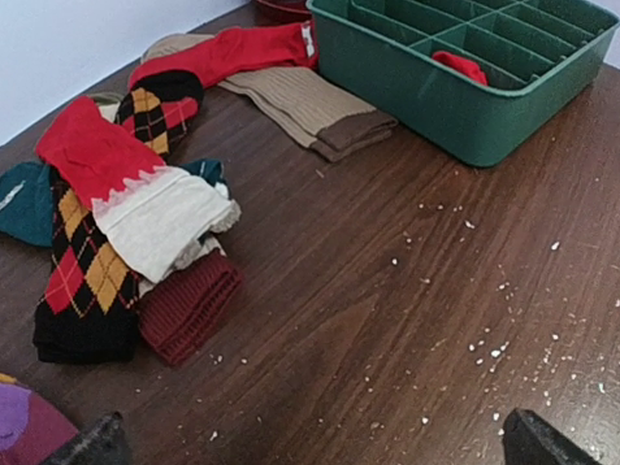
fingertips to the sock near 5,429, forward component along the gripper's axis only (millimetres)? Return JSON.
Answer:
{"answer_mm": 62}
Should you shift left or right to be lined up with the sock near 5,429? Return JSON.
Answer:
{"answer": "left"}
